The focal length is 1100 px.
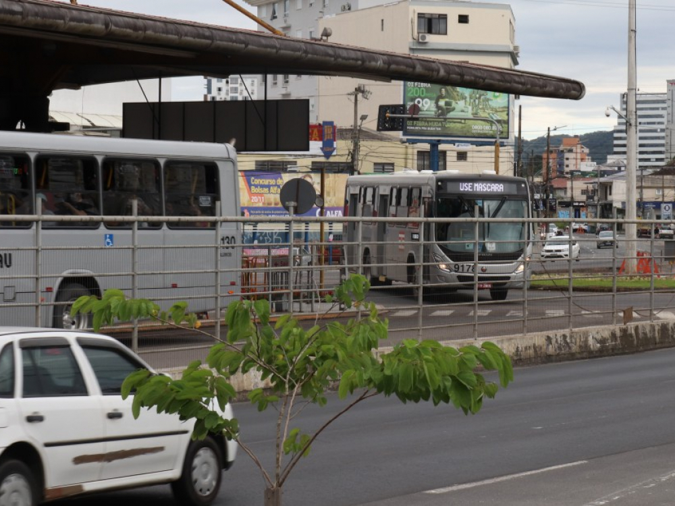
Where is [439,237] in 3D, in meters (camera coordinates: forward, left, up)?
(18.95, -1.76, 0.26)

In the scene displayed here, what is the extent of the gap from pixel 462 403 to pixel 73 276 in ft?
32.2

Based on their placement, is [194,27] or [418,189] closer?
[194,27]

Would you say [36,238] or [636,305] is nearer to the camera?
[36,238]

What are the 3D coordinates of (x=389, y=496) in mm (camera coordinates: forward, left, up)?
(8812, -413, -1953)

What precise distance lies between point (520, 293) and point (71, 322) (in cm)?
776

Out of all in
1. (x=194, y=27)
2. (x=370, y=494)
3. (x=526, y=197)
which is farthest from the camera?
(x=526, y=197)

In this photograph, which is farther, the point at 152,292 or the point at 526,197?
the point at 526,197

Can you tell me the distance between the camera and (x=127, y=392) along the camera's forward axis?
560cm

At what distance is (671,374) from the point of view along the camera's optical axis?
17.2 m

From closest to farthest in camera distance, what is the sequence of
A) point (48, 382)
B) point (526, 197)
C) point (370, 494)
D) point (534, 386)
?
point (48, 382)
point (370, 494)
point (534, 386)
point (526, 197)

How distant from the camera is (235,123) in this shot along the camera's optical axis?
1065 inches

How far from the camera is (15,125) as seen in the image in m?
25.6

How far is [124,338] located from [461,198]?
605 inches

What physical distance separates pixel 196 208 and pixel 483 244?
204 inches

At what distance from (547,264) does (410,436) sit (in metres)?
8.10

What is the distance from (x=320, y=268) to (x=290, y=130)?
35.2 feet

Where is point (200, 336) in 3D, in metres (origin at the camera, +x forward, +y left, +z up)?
(15.34, 1.91, -1.17)

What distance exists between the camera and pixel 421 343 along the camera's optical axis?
5129mm

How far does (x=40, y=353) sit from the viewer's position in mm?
7629

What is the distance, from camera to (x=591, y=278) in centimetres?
2016

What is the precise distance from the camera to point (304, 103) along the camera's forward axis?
26.1m

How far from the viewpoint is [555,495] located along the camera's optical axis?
873 cm
